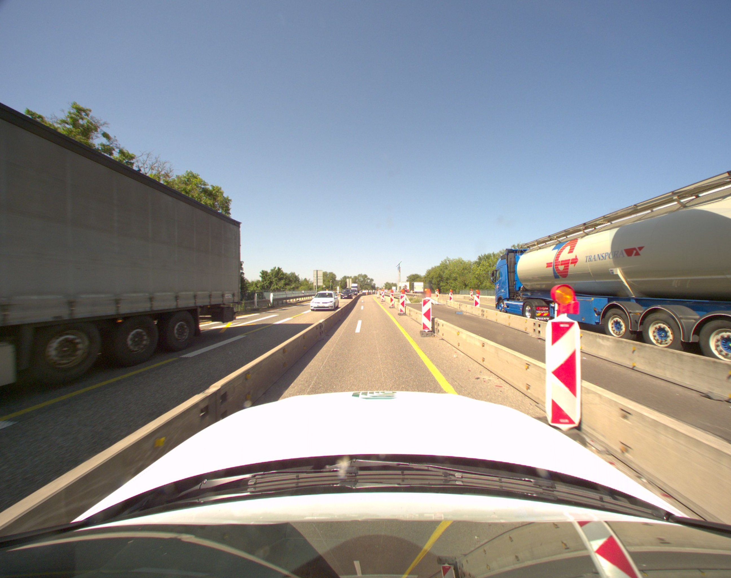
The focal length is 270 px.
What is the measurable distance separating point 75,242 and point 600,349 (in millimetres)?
10232

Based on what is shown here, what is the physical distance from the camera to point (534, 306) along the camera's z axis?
1271 centimetres

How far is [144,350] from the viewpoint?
241 inches

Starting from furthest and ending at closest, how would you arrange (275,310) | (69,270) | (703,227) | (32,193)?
(275,310)
(703,227)
(69,270)
(32,193)

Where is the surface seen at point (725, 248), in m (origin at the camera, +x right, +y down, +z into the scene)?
(6.63, -0.71, 5.11)

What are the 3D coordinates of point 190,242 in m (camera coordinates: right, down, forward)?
(-4.79, -1.17, 7.28)

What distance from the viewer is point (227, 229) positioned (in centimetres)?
918

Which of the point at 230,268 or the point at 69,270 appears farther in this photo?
the point at 230,268

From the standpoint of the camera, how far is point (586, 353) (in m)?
6.34

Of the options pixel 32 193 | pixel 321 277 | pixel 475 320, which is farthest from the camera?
pixel 321 277

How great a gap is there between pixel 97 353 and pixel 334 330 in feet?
21.4

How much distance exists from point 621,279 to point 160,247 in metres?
12.1

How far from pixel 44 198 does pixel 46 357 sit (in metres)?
2.33

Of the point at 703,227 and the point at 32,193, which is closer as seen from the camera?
the point at 32,193

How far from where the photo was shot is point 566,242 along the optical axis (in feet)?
34.1

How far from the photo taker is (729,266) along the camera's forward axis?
203 inches

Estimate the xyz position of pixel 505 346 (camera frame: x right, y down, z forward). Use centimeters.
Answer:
(226, 97, 458)

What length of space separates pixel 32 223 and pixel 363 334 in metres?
7.37

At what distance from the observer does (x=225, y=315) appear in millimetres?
9945

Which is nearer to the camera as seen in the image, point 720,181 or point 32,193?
point 32,193

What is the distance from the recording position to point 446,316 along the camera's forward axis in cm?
1514

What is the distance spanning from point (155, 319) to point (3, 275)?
113 inches

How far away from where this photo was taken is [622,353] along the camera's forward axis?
543 cm
